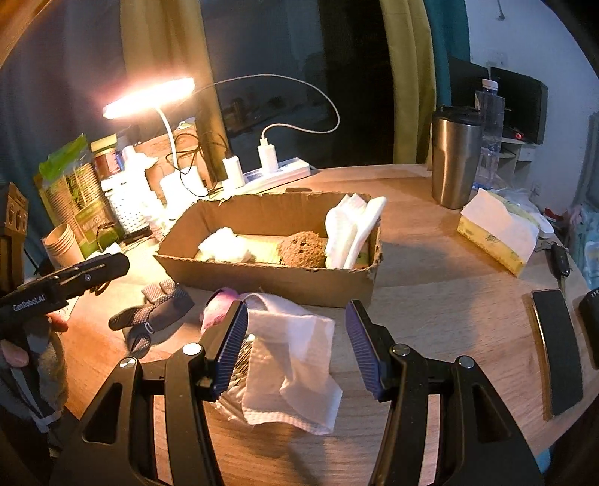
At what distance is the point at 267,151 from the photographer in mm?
452

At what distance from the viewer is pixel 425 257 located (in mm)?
263

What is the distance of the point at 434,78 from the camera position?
0.611m

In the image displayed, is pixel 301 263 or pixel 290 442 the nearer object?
pixel 290 442

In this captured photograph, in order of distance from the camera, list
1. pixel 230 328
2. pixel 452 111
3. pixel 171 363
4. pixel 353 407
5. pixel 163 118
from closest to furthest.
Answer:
pixel 171 363, pixel 230 328, pixel 353 407, pixel 452 111, pixel 163 118

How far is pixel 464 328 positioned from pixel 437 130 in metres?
0.279

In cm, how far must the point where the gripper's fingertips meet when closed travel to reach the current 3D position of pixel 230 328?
4.7

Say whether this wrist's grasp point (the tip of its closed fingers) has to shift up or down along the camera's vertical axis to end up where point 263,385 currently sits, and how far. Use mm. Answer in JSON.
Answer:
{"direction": "down", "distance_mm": 64}

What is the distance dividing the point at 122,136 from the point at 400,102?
955 millimetres

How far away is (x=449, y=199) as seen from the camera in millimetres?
318

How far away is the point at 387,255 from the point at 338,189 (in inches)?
7.65

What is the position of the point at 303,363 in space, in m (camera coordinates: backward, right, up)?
(-0.148, 0.005, -0.084)

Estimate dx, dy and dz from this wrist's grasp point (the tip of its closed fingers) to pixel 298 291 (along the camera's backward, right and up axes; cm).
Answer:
(-9.3, 0.1, -0.9)

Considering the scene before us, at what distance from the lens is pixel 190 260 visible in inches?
8.81

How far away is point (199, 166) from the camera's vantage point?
1.600 feet

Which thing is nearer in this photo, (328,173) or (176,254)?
(176,254)

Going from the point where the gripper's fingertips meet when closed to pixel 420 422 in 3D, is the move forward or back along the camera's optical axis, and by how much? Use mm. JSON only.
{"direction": "back", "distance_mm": 89}

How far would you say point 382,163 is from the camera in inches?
36.77

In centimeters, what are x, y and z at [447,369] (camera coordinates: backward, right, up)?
(-6.2, 5.7, -4.7)

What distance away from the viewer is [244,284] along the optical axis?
0.236 meters

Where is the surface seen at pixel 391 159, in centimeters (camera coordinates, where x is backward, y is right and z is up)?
(-92.4, 43.2, 38.6)

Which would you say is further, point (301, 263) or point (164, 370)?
point (301, 263)

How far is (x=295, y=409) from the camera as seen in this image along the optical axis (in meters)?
0.137

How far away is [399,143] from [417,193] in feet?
1.831

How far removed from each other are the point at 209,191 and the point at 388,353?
51.6 centimetres

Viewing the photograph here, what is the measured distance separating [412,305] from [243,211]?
0.832 ft

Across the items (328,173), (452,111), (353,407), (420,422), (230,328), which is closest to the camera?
(420,422)
